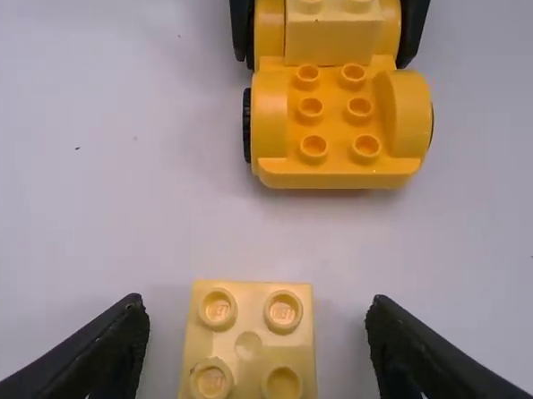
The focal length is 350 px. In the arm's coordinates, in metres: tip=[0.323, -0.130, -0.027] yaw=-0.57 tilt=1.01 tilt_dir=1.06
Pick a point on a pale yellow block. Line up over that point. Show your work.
Pale yellow block: at (252, 345)
Where the gripper would land: (255, 314)
Offset right in the image ~ 0.000 m
Offset up in the image ~ -0.009 m
Image right, in the arm's axes = (cos(yaw), sin(yaw)) = (cos(-0.57), sin(-0.57)) = (0.842, -0.540)
Image up, in the arm's axes = (-sin(yaw), cos(yaw)) = (0.540, 0.842)
Move = offset right * image right + offset up * image up = 0.000 * (0.842, -0.540) + (-0.009) * (0.540, 0.842) = (-0.005, -0.008) m
Target = tip + move = (0.323, -0.130) + (-0.005, -0.008) = (0.318, -0.138) m
Length of the move = sqrt((-0.005)**2 + (-0.008)**2) = 0.009 m
Lined up already (within 0.02 m)? 0.009 < 0.02, so yes
